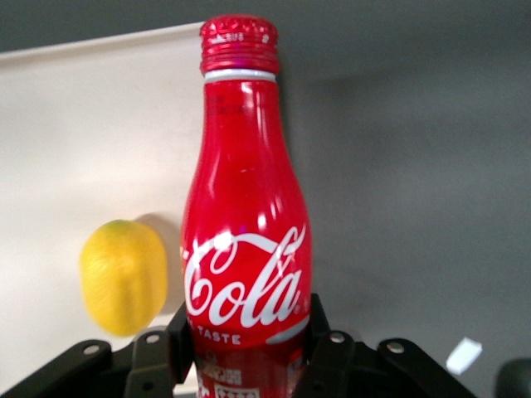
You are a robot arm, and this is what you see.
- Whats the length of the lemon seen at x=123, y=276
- 7.7cm.
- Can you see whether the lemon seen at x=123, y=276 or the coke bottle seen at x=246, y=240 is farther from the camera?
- The lemon.
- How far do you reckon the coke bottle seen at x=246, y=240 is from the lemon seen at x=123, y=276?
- 12.5cm.
